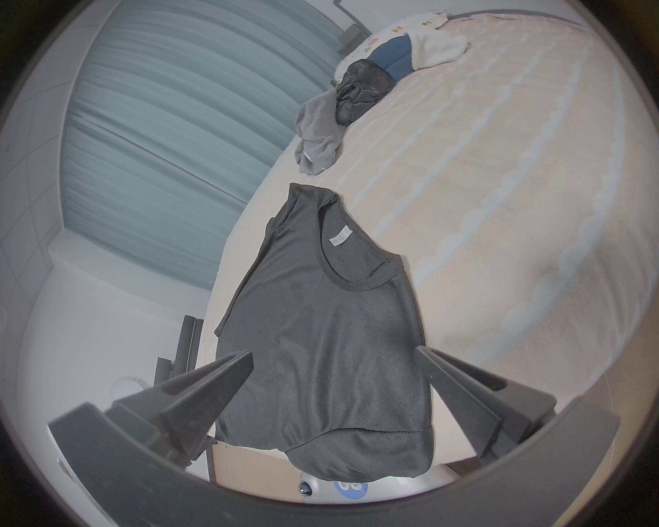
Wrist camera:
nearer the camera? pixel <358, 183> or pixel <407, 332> Should be pixel <407, 332>.
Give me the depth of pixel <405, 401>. Approximately 10.8 centimeters.
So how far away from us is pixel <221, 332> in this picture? It's roughly 51.2 centimeters from the lens.
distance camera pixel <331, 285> Looks like 22.1 centimeters.
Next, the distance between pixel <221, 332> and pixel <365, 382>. Approximately 55.0 centimeters.
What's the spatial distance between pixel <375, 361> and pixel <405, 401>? About 4.2 centimeters apart.
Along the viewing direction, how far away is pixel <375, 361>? Pixel <375, 361> sits about 14.2 centimeters away.
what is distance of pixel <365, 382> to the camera It's about 14.0 centimeters away.
